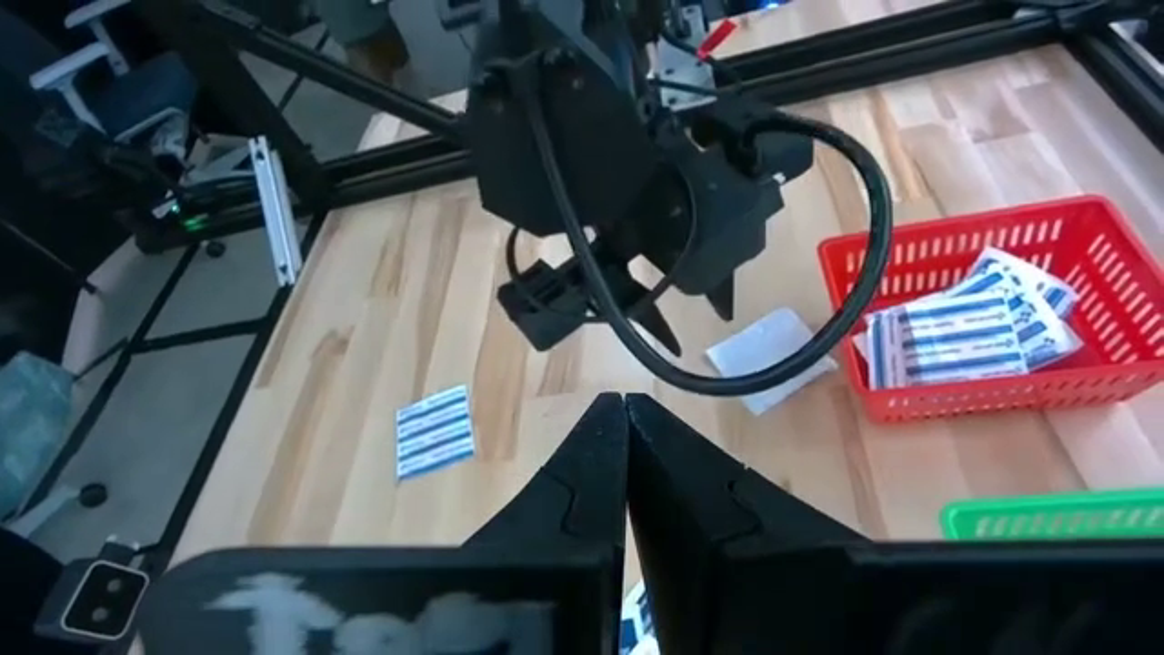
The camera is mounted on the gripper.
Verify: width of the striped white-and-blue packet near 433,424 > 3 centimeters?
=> yep
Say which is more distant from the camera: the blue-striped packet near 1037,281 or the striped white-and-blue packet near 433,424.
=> the striped white-and-blue packet
